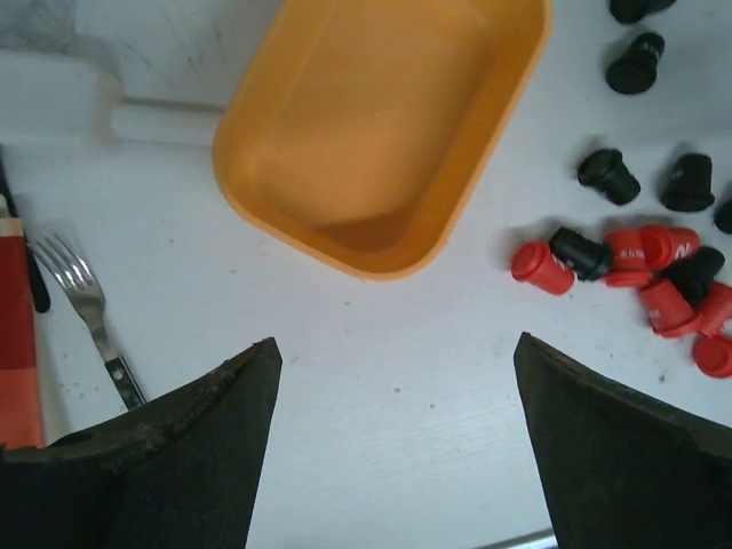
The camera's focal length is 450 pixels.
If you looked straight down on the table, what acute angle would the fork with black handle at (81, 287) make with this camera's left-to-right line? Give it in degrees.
60
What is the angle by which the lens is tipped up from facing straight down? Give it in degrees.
7
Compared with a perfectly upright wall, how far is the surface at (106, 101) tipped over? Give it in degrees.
6
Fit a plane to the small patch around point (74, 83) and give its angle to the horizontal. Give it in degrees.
5
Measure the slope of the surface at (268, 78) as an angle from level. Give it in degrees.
85
